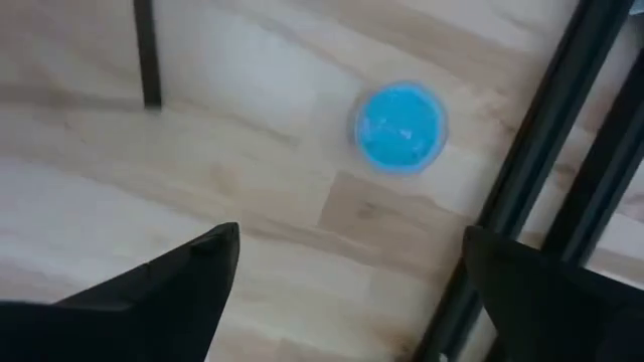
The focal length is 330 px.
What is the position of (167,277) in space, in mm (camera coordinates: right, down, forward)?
(-32, 20, 68)

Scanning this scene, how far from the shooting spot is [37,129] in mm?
205

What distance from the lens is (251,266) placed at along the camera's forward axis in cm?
23.2

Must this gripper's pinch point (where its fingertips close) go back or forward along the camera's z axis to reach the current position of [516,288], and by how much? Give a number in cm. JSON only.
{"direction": "back", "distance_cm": 2.7}

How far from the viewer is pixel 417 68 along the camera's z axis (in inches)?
8.47

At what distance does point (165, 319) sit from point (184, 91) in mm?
174

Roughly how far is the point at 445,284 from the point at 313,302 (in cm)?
9.9

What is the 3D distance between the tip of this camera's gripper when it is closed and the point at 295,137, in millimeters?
122

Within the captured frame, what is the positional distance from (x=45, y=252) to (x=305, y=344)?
0.19m

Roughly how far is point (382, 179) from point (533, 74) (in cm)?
12.4

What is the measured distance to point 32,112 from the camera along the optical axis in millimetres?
203

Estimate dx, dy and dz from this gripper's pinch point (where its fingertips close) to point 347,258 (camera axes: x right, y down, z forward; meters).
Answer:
(0.007, 0.037, 0.127)

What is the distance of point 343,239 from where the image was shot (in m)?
0.23

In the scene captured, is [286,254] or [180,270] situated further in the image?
[286,254]

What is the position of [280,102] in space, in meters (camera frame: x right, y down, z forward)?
(-0.027, -0.051, 0.213)

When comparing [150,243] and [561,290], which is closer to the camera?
[561,290]

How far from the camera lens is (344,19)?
0.21m

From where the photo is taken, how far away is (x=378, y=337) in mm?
249

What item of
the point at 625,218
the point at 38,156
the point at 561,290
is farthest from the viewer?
the point at 625,218

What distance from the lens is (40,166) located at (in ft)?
0.69

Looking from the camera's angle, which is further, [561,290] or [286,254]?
[286,254]

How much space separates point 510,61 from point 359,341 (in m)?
0.23

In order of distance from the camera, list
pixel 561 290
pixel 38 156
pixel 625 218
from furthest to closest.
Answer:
pixel 625 218 → pixel 38 156 → pixel 561 290

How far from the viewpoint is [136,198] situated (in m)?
0.22

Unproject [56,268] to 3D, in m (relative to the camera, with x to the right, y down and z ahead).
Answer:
(-0.181, 0.060, 0.222)

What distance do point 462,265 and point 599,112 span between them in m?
0.14

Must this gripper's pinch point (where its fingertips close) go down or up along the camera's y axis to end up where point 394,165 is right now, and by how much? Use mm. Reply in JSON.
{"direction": "up", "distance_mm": 28}
